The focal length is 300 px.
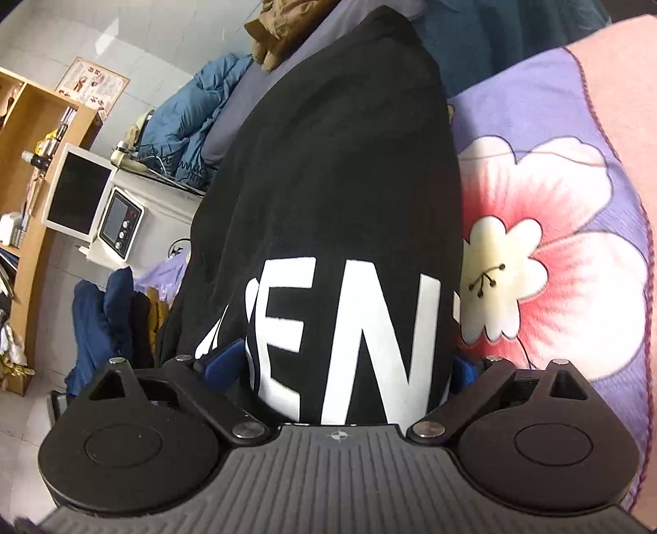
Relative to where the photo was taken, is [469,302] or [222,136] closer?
[469,302]

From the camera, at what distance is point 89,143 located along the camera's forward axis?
1.03 metres

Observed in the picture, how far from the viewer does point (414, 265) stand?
3.86 inches

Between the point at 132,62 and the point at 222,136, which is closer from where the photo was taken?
the point at 222,136

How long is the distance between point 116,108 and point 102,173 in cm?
138.8

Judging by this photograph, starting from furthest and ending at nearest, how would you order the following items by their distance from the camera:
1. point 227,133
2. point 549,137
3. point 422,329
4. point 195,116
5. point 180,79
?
point 180,79, point 195,116, point 227,133, point 549,137, point 422,329

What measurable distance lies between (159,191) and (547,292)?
1227 mm

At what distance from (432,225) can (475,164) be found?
8.3cm

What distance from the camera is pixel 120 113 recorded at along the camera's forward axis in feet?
5.67

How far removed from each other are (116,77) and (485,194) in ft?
8.87

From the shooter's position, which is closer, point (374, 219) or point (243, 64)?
point (374, 219)

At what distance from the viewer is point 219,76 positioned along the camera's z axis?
1449mm

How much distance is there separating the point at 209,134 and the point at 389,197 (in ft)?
4.97

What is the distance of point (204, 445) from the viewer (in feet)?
0.16

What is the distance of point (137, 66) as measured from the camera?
1640 millimetres

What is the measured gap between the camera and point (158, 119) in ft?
4.54

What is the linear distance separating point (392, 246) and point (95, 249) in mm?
1288

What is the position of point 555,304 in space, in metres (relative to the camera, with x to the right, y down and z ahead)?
(0.091, 0.016, 0.102)

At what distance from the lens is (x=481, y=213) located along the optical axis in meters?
0.15

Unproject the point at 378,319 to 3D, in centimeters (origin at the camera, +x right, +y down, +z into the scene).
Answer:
(1.4, 1.6, 9.2)

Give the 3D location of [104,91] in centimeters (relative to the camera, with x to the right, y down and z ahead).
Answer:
(-178.8, -135.5, 158.4)

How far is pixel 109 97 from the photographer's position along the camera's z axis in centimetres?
163.2

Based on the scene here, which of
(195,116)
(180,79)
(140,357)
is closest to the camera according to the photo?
(140,357)
